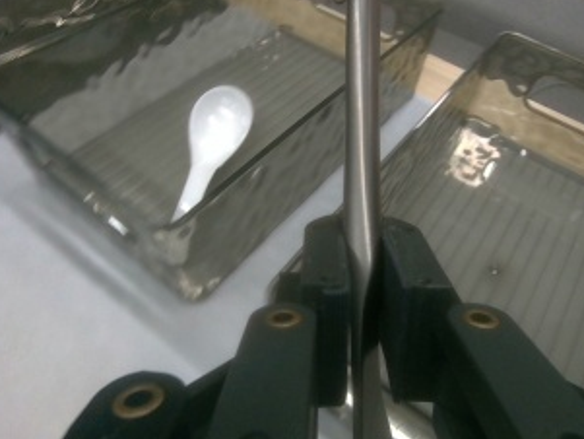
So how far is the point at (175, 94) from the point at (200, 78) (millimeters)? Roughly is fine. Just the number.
27

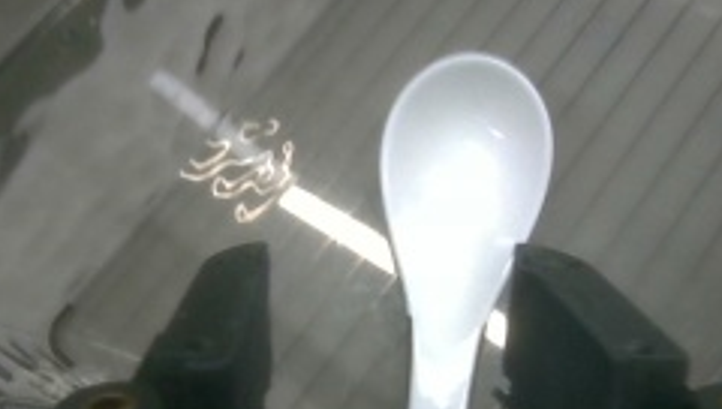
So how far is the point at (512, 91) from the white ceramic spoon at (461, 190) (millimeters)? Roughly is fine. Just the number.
27

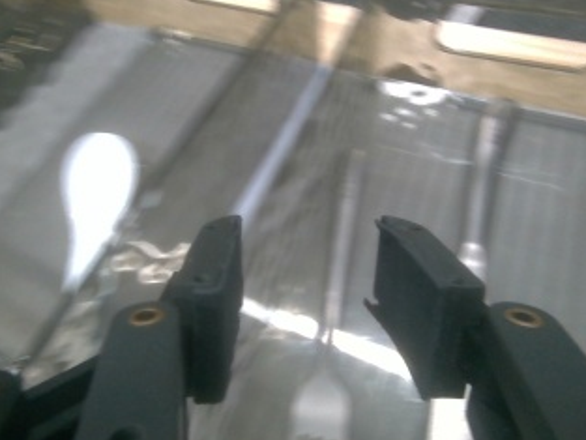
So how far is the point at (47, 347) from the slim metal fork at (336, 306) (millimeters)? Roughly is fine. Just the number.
128

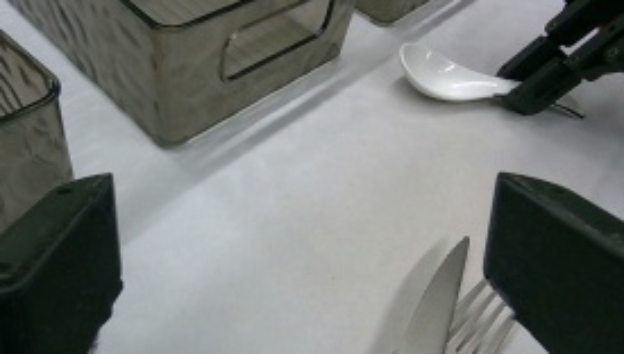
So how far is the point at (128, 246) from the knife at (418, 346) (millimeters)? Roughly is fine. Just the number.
132

